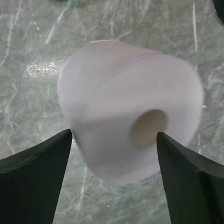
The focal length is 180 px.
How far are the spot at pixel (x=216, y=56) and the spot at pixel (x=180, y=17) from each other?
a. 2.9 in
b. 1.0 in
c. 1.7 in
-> a
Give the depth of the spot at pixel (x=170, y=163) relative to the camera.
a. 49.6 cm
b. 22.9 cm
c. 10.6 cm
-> c
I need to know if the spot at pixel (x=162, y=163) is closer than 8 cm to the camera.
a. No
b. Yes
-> a
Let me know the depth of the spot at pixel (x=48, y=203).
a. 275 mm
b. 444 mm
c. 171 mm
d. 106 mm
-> d
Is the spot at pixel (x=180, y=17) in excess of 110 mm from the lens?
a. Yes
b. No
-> a
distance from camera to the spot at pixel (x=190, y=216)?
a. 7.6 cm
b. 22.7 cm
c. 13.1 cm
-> a
